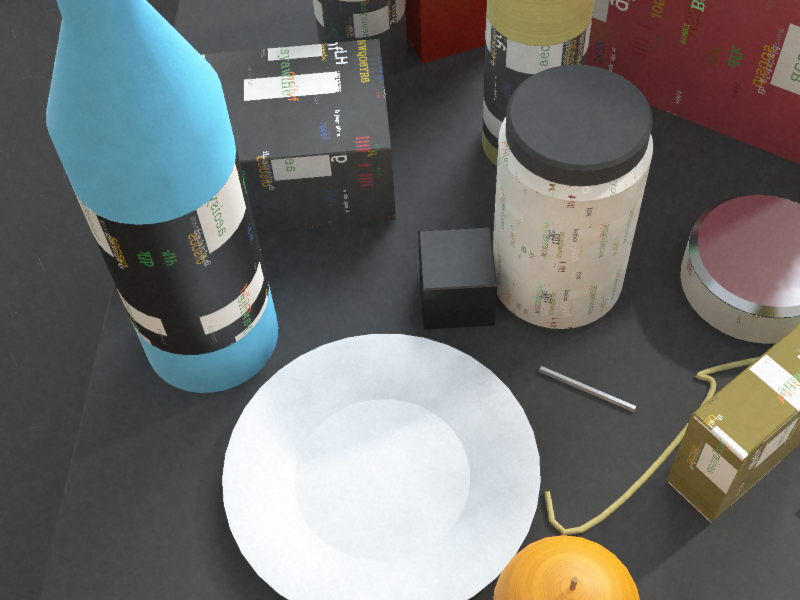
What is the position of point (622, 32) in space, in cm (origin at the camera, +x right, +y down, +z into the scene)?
(13.8, -16.6, 67.9)

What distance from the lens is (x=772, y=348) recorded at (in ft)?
1.706

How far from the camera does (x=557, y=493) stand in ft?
1.843

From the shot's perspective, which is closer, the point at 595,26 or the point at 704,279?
the point at 704,279

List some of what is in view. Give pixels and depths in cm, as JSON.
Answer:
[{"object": "cube", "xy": [457, 278], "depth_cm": 59.1}]

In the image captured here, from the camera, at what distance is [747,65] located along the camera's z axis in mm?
645

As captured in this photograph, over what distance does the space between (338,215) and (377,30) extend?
0.130 m

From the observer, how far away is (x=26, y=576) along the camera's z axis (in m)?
1.350

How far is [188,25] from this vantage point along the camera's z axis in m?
0.772

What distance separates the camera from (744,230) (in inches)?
23.95

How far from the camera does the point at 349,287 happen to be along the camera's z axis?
0.640 metres

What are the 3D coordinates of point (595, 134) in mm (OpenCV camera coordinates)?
(92, -78, 515)

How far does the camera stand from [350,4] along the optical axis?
0.679 metres

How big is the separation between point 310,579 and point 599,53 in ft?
1.254

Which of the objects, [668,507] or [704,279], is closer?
[668,507]

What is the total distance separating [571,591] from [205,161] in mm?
242

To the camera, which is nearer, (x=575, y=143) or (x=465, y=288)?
(x=575, y=143)
